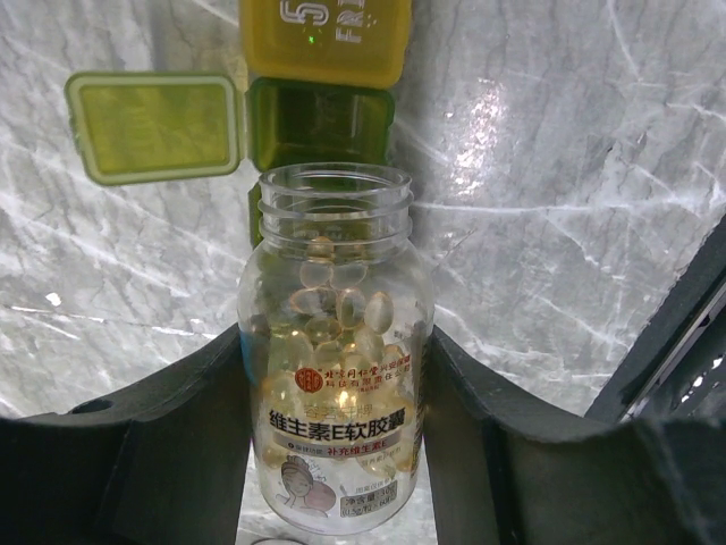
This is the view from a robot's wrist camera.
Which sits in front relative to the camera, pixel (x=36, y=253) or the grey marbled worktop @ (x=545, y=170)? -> the grey marbled worktop @ (x=545, y=170)
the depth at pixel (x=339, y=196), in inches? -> 4.0 inches
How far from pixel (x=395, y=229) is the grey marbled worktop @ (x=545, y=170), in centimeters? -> 7.6 centimeters
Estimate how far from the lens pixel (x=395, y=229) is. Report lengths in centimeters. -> 10.7 centimeters
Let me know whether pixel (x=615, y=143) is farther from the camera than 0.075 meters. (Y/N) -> Y
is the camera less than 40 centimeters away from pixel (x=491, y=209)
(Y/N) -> Y
